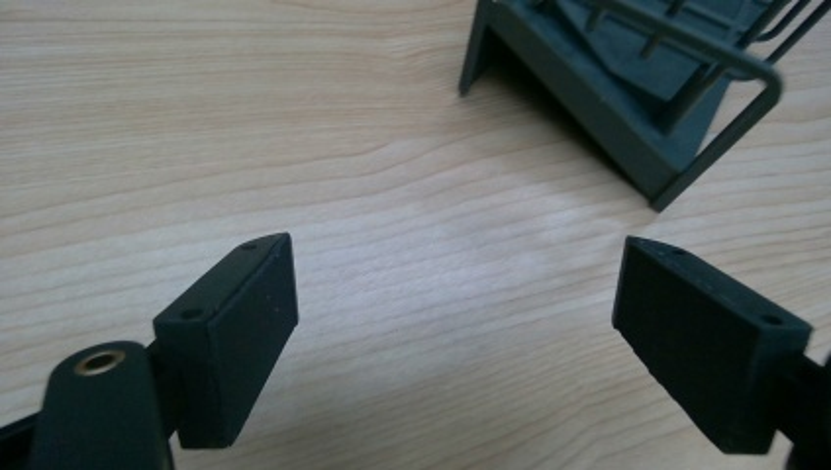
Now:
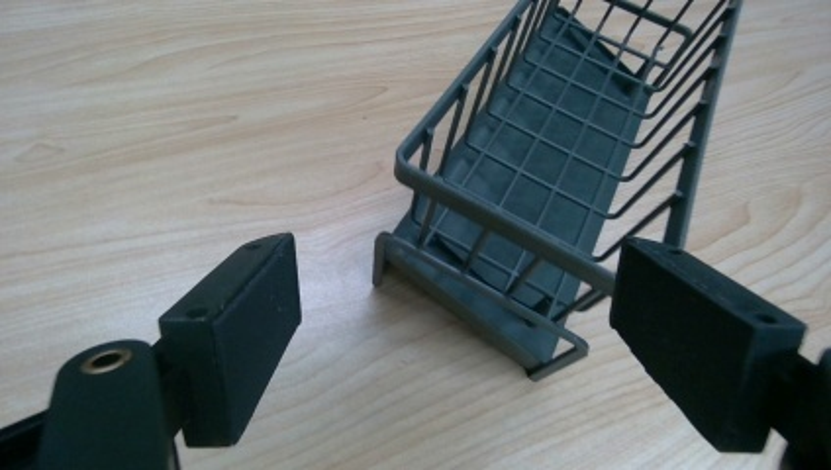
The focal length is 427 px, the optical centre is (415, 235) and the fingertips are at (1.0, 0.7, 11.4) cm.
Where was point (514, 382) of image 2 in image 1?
[632, 210]
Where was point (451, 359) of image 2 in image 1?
[554, 176]
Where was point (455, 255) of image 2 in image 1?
[573, 25]
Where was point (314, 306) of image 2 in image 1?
[387, 106]
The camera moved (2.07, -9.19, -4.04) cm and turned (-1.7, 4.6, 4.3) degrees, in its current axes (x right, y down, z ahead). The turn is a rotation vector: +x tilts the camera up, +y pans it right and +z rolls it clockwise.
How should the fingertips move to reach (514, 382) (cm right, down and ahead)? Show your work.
In image 1: (632, 210)
Lens distortion: small
Without the rotation = (632, 210) rotated by (1.7, -4.6, -4.3) degrees = (588, 184)
Shift in y = 184 - 382 = -198 px
Pixels from centre = 184 - 235 = -51 px
Depth = (focal length * move down - pixels from centre * move ahead) / shift = (427 * (-9.19) - (-51) * (-4.04)) / (-198) = (-3924.13 - 206.04) / (-198) = -4130.17 / (-198) = 20.9 cm
Right of the camera = (x - centre x) * depth / focal length = (514 - 415) * 20.9 / 427 = 4.8 cm
Down from the camera = (y - centre y) * depth / focal length = (382 - 235) * 20.9 / 427 = 7.2 cm
Offset = (right, down, depth) - fingertips = (4.8, 7.2, 20.9) - (1.0, 0.7, 11.4) = (3.8, 6.5, 9.5) cm
If I closed now, would that point be between the fingertips? no
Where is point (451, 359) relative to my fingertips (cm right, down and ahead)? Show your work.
In image 1: (554, 176)
Lens distortion: small
Without the rotation = (554, 176) rotated by (1.7, -4.6, -4.3) degrees = (512, 156)
Shift in y = 156 - 359 = -203 px
Pixels from centre = 156 - 235 = -79 px
Depth = (focal length * move down - pixels from centre * move ahead) / shift = (427 * (-9.19) - (-79) * (-4.04)) / (-203) = (-3924.13 - 319.16) / (-203) = -4243.29 / (-203) = 20.9 cm
Right of the camera = (x - centre x) * depth / focal length = (451 - 415) * 20.9 / 427 = 1.8 cm
Down from the camera = (y - centre y) * depth / focal length = (359 - 235) * 20.9 / 427 = 6.1 cm
Offset = (right, down, depth) - fingertips = (1.8, 6.1, 20.9) - (1.0, 0.7, 11.4) = (0.8, 5.4, 9.5) cm
If I closed now, would that point be between the fingertips? no
